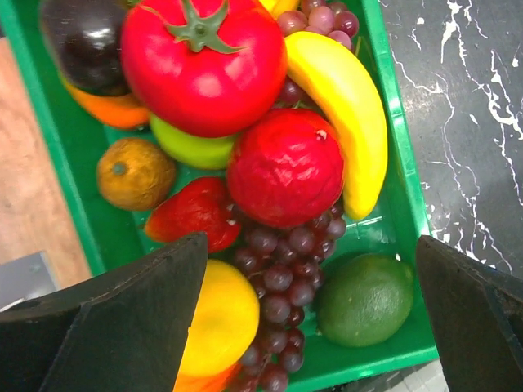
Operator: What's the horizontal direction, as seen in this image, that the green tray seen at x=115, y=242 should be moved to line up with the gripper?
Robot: right
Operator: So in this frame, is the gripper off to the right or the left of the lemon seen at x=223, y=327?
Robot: right
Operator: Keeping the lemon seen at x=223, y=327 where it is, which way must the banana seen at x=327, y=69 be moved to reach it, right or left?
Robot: left
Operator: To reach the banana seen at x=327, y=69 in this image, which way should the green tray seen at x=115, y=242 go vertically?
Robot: up
